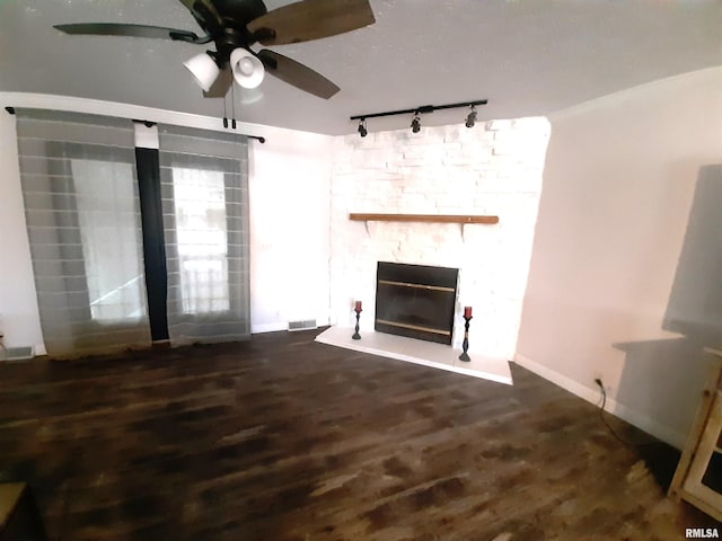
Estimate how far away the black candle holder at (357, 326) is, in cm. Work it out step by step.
Endpoints: (356, 310), (356, 340)
True size ≈ 35.2 cm
Size in the image = 340 − 310 = 30 px
Focal length ≈ 280 px
Depth = focal length × true size / size in the image = 280 × 35.2 / 30 = 328.5 cm
